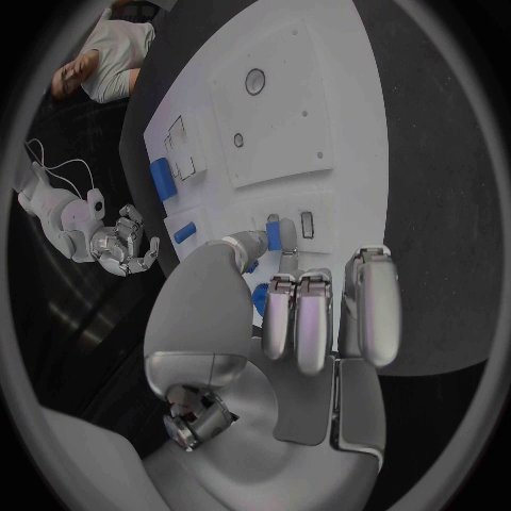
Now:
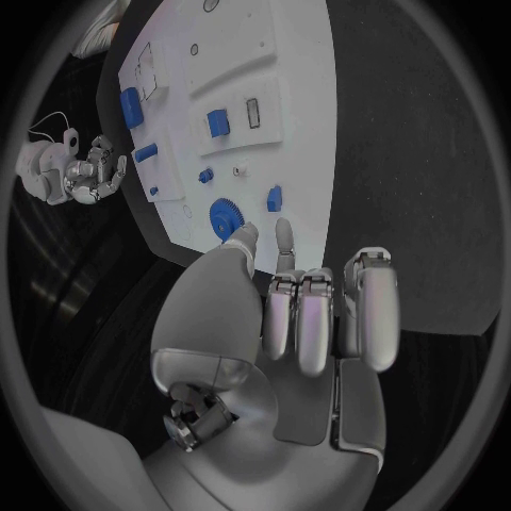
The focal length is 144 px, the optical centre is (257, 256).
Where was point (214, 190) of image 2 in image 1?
[259, 276]
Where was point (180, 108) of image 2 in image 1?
[221, 194]
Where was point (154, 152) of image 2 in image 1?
[193, 231]
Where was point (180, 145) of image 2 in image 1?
[221, 230]
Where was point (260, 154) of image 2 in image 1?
[310, 258]
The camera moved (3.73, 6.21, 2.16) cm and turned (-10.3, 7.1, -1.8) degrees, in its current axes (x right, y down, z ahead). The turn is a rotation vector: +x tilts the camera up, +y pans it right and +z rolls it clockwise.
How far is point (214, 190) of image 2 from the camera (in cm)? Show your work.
Match in image 1: (259, 276)
Lens distortion: too large to triangulate
Depth by eye ≈ 19.6 cm
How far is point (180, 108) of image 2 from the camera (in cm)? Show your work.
Match in image 1: (221, 194)
Lens distortion: too large to triangulate
Depth by eye ≈ 14.0 cm
